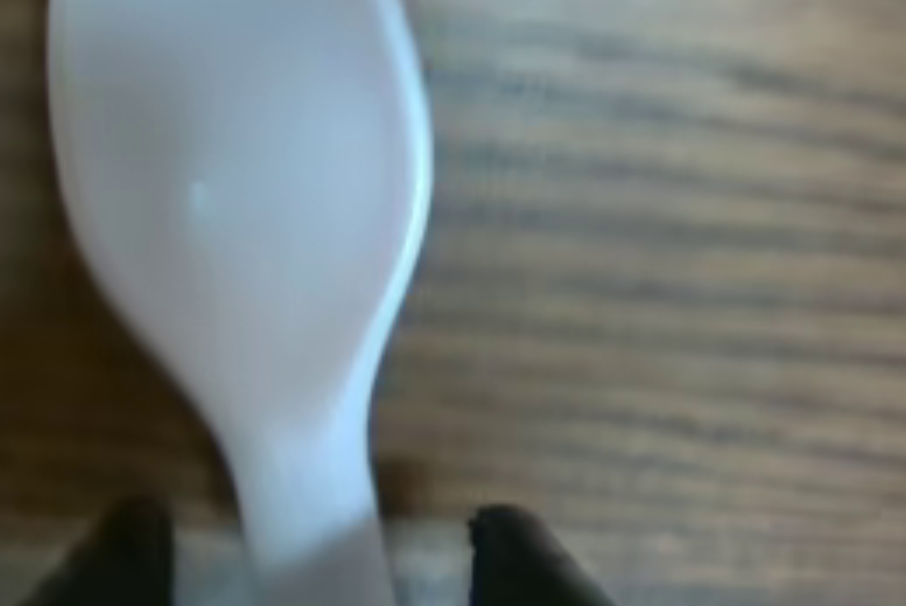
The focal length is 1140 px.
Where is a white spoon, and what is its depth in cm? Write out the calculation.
Pixel: (239, 117)
Edge pixels: (97, 272), (411, 270)
Size in pixels = sqrt((411 - 97)^2 + (272 - 270)^2) = 314 px
True size: about 2.9 cm
Distance = focal length * true size / size in pixels = 1140 * 2.9 / 314 = 10.5 cm
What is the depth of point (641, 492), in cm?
11.4
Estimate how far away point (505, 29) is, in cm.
10.9
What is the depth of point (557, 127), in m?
0.11
